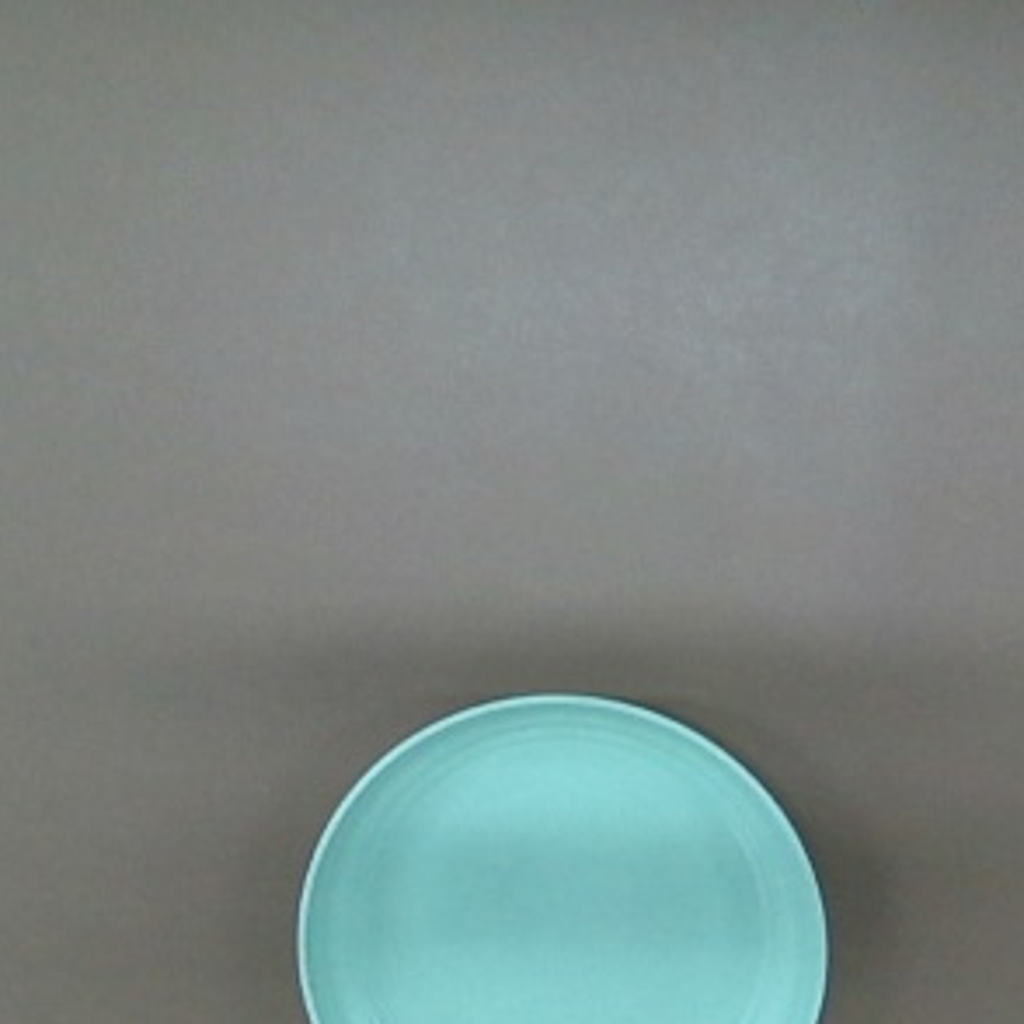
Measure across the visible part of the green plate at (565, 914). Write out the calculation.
Real size ≈ 19.5 cm
Edge pixels: (301, 949), (823, 949)
Apparent size = 823 - 301 = 522 px
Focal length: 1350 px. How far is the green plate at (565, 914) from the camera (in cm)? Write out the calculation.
Distance from the camera = focal length · real size / apparent size = 1350 · 19.5 / 522 = 50.4 cm
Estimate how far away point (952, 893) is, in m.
0.52
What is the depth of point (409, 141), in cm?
49.1
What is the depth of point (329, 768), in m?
0.52
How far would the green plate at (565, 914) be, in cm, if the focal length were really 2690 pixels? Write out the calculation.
Distance from the camera = focal length · real size / apparent size = 2690 · 19.5 / 522 = 100.5 cm
